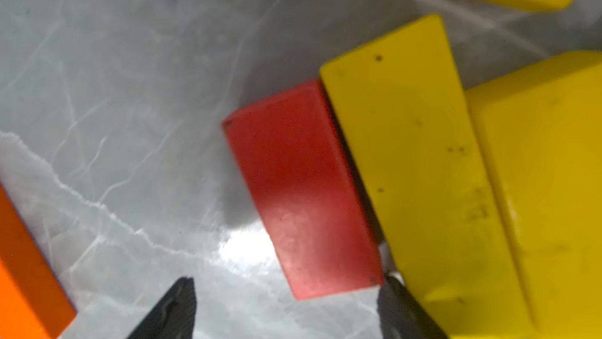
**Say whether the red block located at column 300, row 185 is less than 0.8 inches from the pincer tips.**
No

